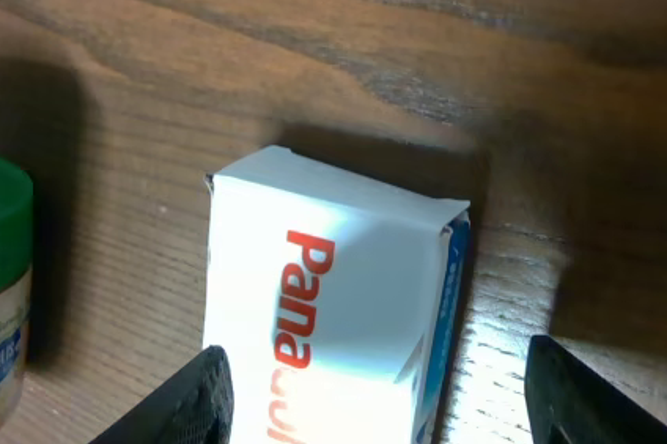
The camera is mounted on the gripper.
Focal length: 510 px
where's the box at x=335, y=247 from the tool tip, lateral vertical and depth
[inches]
The box at x=335, y=247 is 0.2 inches left, 0.9 inches up and 0.4 inches forward.
